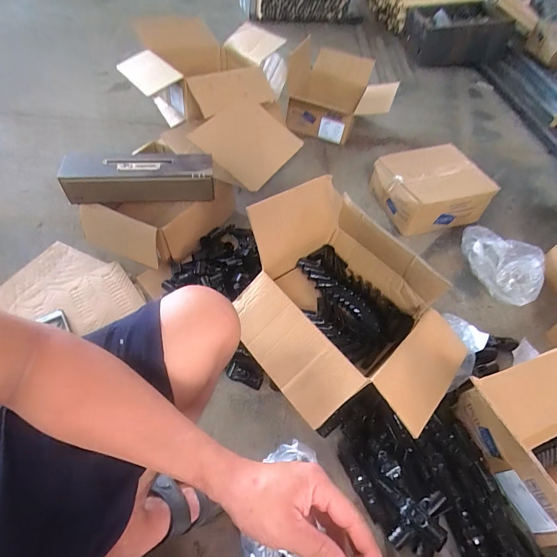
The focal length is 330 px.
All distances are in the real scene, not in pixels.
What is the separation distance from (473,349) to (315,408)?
43.9 cm

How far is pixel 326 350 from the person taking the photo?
25.28 inches

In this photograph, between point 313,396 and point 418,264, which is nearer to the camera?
point 313,396

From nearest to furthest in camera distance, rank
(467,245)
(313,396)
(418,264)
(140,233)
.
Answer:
(313,396) → (418,264) → (140,233) → (467,245)

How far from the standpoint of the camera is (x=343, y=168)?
54.97 inches

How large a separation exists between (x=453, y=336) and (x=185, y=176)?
79.4 cm

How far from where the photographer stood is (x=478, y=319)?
977mm

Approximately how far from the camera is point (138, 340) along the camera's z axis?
40.9 cm

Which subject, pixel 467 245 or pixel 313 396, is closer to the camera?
pixel 313 396

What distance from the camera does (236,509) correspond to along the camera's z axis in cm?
29.9

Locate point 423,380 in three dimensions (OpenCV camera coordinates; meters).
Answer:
(0.298, 0.209, 0.677)

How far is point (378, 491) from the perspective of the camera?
643mm

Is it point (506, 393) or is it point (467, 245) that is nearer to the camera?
point (506, 393)

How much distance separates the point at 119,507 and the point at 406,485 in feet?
1.747

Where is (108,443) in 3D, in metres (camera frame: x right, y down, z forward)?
(-0.171, 0.166, 0.331)

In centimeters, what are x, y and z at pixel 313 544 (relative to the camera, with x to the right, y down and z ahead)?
(3.0, 23.1, 28.7)

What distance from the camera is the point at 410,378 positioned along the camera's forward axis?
667mm

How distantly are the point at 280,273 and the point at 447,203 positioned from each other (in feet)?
2.156

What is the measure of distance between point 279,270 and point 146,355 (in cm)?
46.3

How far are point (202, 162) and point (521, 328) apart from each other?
1.040 m

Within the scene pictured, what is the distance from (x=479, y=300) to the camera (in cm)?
100.2

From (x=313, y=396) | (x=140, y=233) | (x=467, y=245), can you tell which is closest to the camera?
(x=313, y=396)

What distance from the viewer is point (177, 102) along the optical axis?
1.435 m
